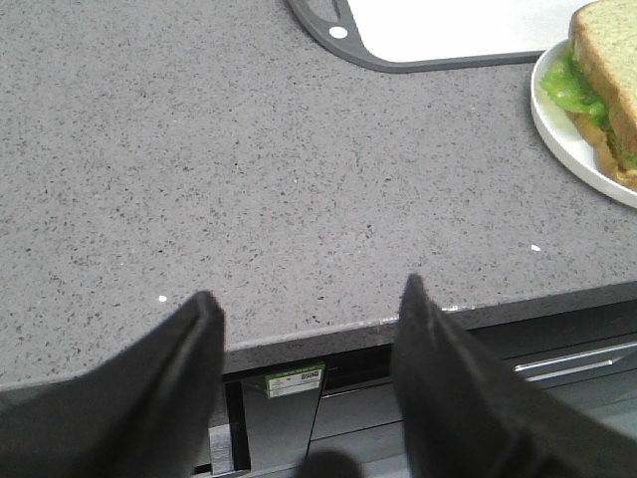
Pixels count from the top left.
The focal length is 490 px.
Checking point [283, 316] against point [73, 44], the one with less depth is point [283, 316].
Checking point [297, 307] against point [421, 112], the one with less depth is point [297, 307].
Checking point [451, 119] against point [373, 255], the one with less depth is point [373, 255].
